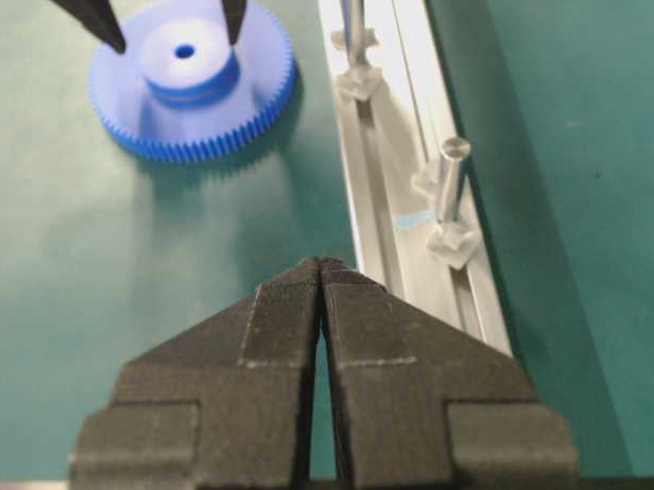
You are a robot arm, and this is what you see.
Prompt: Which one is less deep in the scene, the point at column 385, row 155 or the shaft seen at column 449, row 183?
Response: The shaft seen at column 449, row 183

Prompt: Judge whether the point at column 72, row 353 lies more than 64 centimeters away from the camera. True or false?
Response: False

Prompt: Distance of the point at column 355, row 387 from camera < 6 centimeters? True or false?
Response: False

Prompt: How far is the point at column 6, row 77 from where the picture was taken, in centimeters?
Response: ~42.5 centimeters

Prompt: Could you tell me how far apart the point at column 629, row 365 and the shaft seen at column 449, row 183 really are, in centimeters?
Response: ~11.5 centimeters

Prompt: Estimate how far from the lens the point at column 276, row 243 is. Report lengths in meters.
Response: ~0.351 meters

